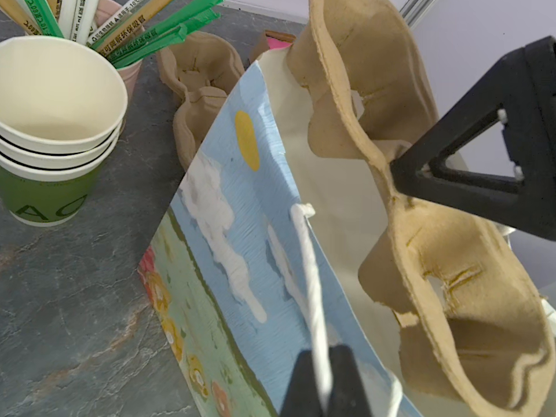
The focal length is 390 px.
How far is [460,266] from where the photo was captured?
22.1 cm

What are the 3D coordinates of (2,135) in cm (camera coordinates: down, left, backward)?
(-4.5, 17.2, -26.2)

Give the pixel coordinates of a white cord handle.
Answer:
[310, 277]

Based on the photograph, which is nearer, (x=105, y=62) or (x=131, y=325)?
(x=105, y=62)

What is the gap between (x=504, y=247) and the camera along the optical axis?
20.9 centimetres

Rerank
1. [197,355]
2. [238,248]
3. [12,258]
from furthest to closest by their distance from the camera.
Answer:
[12,258], [197,355], [238,248]

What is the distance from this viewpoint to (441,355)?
0.157 metres

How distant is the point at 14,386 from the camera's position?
1.067 ft

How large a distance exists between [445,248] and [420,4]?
750mm

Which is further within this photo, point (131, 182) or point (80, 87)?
point (131, 182)

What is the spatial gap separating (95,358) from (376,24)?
1.068 feet

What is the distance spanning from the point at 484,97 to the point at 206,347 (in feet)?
0.812

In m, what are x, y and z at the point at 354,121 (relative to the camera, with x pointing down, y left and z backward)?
(-0.037, -0.035, -0.170)

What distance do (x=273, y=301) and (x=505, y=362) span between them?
0.115 m

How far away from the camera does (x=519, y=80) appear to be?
129 mm

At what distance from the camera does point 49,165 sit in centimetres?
27.8

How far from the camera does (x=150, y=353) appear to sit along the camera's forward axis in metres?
0.371

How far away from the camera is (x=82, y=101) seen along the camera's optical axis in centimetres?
32.1
